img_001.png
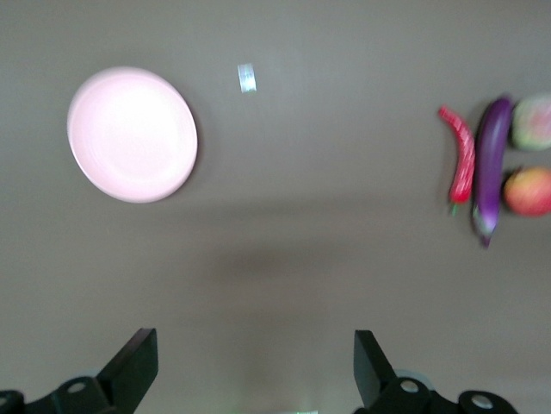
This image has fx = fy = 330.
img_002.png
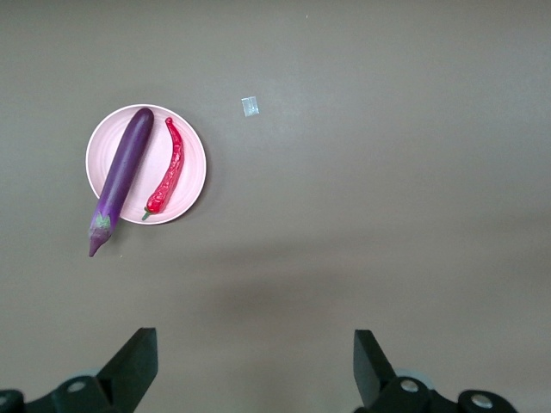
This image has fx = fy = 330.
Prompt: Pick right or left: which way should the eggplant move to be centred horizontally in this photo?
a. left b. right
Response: b. right

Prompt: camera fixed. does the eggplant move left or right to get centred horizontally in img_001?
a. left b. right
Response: a. left

